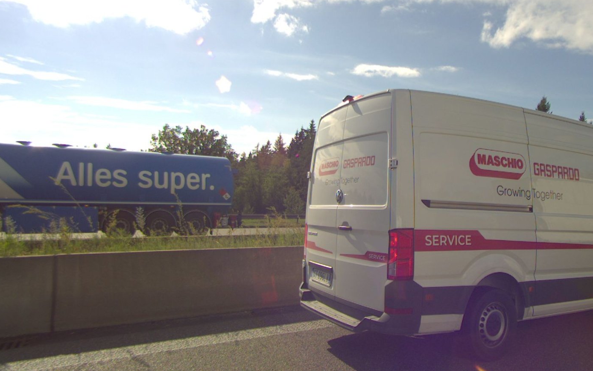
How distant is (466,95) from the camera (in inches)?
161

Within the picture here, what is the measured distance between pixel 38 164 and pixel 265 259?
14158 millimetres

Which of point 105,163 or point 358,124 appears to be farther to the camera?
point 105,163

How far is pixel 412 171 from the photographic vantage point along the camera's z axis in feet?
11.8

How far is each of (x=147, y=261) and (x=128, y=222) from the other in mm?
563

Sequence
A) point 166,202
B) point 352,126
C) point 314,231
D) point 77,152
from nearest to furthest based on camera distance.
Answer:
point 314,231 → point 352,126 → point 77,152 → point 166,202

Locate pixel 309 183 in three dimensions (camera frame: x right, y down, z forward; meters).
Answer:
(0.10, -0.02, 3.22)

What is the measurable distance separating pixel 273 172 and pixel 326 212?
589mm

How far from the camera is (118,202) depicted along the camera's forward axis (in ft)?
53.4

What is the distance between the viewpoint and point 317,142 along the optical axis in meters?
3.30

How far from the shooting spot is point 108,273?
5.55m

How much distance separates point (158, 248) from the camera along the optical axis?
6.57 m

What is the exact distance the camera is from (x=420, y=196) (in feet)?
12.0

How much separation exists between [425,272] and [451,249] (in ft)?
1.22

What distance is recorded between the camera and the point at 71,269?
5.42 metres

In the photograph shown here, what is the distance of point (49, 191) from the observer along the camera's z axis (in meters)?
15.2

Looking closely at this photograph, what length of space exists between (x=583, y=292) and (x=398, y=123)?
3.13 m

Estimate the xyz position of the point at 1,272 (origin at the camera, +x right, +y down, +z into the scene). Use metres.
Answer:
(-3.32, 0.96, 5.14)

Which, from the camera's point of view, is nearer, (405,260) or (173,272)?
(405,260)

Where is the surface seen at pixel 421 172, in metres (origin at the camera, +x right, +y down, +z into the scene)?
(1.11, -0.11, 3.64)

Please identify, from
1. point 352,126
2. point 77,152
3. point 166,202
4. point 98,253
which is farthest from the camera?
point 166,202

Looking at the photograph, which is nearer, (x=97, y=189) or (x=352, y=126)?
(x=352, y=126)

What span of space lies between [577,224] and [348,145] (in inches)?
124
